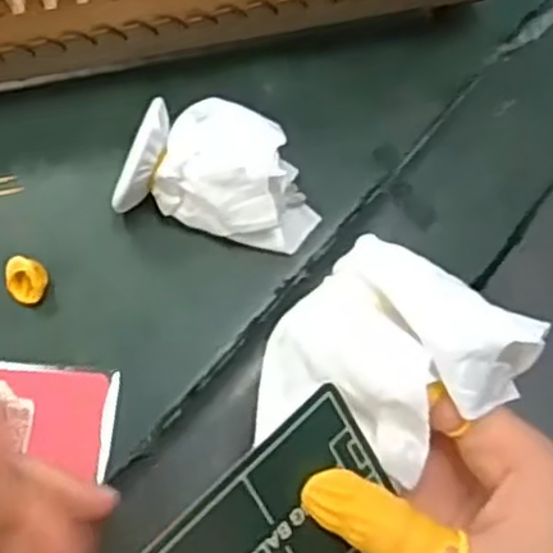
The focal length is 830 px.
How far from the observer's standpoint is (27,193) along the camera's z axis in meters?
0.39

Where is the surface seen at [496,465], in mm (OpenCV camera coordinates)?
(70, 59, 281)

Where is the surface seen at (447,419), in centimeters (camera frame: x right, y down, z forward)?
(5.4, 4.4, 27.8)

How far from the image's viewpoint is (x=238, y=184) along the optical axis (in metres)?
0.35

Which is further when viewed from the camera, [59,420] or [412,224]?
[412,224]

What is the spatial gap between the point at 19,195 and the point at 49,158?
0.02 metres

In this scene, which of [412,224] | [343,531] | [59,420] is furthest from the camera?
[412,224]

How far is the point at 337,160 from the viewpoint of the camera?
1.292 feet

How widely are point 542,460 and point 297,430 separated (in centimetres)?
7.9

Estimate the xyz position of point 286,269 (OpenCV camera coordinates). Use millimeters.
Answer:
(4, -4, 378)

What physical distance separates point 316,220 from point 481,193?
8.4cm

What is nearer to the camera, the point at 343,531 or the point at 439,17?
the point at 343,531

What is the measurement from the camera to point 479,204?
0.40m

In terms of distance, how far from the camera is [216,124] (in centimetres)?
35.5

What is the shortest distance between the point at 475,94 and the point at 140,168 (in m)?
0.18

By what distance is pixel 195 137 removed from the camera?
354 millimetres

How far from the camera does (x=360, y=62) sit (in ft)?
1.34

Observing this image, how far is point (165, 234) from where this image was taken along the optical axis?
0.38 meters

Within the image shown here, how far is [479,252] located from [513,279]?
2.552 ft

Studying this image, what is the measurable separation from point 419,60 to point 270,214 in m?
0.12

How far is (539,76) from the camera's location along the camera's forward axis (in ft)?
1.39

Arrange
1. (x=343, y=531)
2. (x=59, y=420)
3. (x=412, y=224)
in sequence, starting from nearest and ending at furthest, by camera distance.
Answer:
1. (x=343, y=531)
2. (x=59, y=420)
3. (x=412, y=224)
